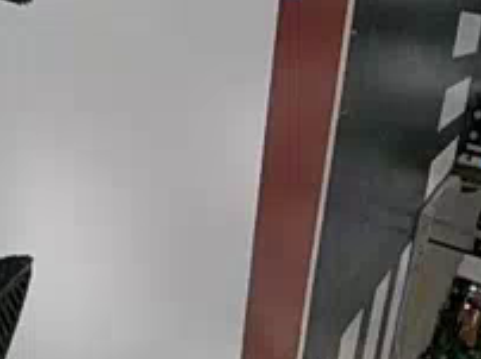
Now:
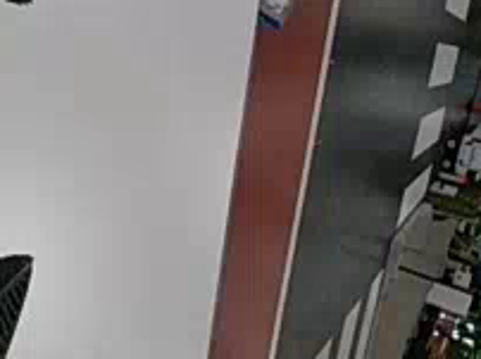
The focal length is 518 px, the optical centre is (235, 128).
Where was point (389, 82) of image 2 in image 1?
[412, 52]
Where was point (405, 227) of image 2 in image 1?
[433, 199]
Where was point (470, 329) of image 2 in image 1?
out of view
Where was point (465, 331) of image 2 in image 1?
out of view
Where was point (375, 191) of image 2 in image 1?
[401, 164]
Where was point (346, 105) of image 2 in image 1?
[369, 77]
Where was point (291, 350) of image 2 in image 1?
[322, 321]
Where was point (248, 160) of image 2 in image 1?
[274, 133]
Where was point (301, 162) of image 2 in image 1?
[326, 135]
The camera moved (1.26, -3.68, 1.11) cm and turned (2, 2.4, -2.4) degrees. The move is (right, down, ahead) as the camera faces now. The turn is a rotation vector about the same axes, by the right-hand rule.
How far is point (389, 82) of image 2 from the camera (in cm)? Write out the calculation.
Same point in image 1: (412, 52)
Lens distortion: small
With the camera's turn undone = (412, 52) rotated by (-2, -2.4, 2.4) degrees = (390, 78)
Disparity in y = 78 - 82 = -4 px, too small to triangulate
Estimated depth ~ 459.1 cm
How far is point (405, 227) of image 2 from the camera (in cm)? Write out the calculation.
Same point in image 1: (433, 199)
Lens distortion: small
With the camera's turn undone = (433, 199) rotated by (-2, -2.4, 2.4) degrees = (406, 224)
Disparity in y = 224 - 227 = -3 px, too small to triangulate
Estimated depth ~ 706.6 cm
